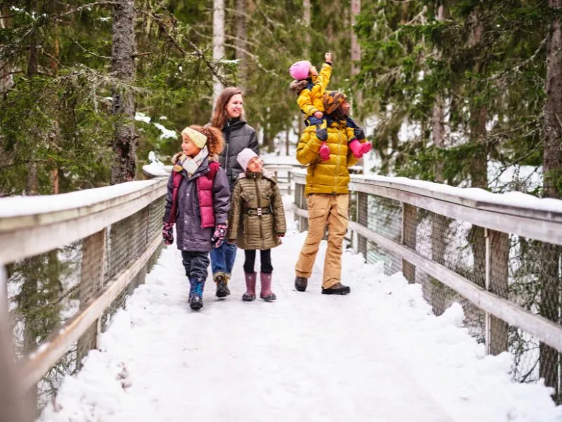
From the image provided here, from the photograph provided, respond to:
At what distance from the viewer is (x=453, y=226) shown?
5414 mm

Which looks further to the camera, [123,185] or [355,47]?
[355,47]

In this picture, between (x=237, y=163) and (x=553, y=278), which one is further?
(x=237, y=163)

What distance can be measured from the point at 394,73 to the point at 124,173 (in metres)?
8.98

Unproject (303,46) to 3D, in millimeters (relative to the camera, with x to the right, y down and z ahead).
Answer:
(733, -5431, 21078)

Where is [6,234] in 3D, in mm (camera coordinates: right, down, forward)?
(-1023, 88, 2373)

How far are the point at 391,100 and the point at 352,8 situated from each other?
7.32 meters

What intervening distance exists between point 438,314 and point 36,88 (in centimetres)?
549

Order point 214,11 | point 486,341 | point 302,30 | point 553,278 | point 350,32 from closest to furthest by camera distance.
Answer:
point 553,278 < point 486,341 < point 214,11 < point 302,30 < point 350,32

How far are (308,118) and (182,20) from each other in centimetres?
1693

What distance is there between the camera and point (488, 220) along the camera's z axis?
14.3 ft

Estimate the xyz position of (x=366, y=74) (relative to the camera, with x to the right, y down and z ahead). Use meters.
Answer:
(1.93, -3.09, 14.39)

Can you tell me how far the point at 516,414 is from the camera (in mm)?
3635

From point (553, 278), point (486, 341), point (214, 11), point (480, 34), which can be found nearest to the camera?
point (553, 278)

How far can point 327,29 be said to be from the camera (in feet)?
104

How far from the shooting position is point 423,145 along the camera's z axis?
1664cm

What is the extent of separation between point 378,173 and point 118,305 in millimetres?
11685

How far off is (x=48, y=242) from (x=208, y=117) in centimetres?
2427

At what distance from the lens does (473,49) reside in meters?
10.5

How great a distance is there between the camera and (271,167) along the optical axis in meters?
25.1

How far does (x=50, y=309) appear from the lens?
12.6 ft

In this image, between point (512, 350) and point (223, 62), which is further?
point (223, 62)

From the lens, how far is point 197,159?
20.1ft
